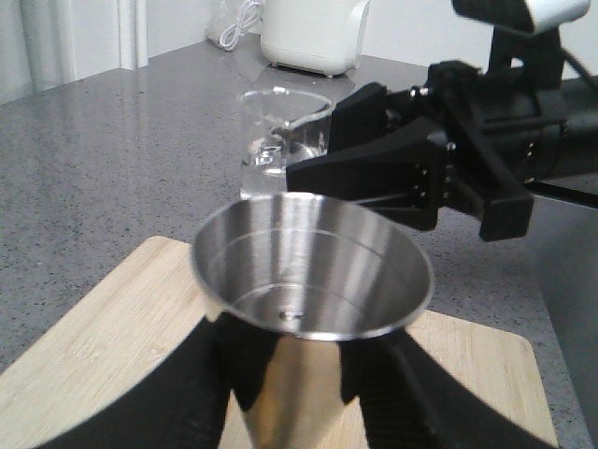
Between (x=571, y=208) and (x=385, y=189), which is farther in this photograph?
(x=571, y=208)

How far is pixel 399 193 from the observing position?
229 millimetres

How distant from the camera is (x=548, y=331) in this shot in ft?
1.157

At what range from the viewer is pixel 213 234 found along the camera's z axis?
101mm

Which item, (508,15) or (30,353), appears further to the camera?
(30,353)

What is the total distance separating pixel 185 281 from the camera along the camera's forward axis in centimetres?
31.3

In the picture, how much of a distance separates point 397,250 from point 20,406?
0.678 ft

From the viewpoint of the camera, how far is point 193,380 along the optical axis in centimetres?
7.8

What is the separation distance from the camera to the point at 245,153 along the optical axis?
0.767 feet

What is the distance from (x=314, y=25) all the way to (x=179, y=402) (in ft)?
3.070

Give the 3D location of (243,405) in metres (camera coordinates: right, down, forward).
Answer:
(-0.012, 0.043, 0.100)

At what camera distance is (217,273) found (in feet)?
0.338

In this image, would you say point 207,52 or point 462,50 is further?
point 462,50

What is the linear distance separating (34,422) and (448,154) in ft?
0.736

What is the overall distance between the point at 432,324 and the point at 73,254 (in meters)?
0.263

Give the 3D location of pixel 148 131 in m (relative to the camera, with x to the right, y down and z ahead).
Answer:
(-0.189, -0.093, 0.578)

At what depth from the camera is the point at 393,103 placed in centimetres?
27.2
